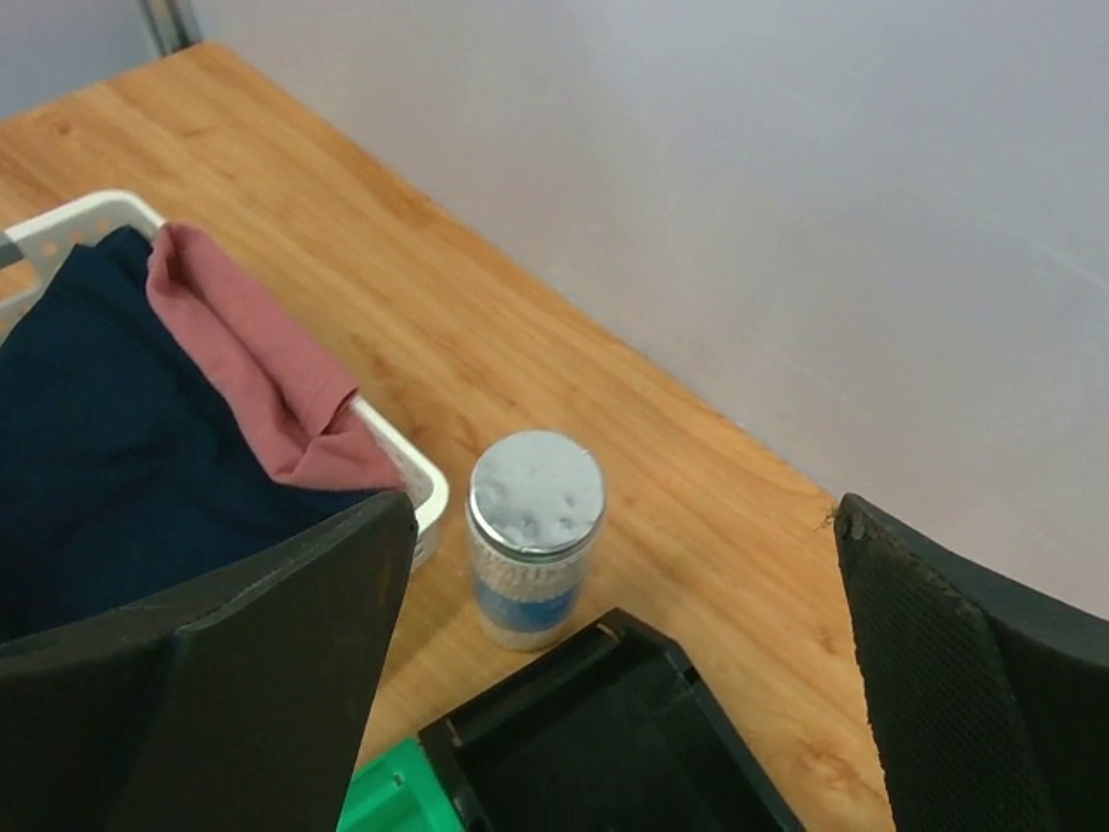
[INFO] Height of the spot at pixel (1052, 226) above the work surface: 9.6 inches
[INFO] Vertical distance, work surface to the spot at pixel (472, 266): 0.0 inches
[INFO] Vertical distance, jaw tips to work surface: 11.7 inches
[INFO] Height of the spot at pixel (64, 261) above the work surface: 2.4 inches
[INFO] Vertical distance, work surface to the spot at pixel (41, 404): 2.6 inches
